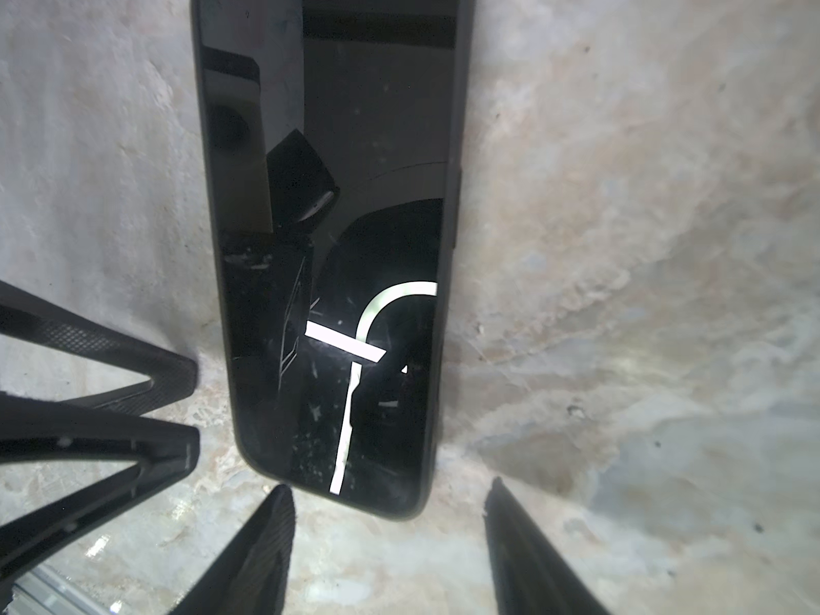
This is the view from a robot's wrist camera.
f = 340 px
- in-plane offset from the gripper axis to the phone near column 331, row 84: Left: 14mm; up: 96mm
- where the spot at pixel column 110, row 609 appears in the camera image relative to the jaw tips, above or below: Below
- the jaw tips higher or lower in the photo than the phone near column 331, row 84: Lower
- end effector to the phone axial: 47mm
